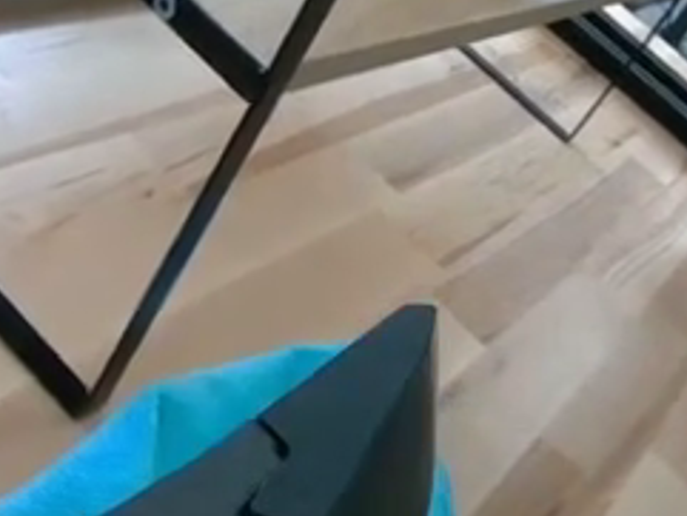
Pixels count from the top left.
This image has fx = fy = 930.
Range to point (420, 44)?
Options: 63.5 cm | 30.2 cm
30.2 cm
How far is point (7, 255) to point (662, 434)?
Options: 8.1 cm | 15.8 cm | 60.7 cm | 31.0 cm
31.0 cm
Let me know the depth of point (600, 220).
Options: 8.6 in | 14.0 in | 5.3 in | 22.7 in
22.7 in
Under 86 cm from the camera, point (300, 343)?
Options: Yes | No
Yes
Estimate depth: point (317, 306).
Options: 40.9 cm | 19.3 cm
40.9 cm
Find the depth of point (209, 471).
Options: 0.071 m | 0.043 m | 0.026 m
0.071 m
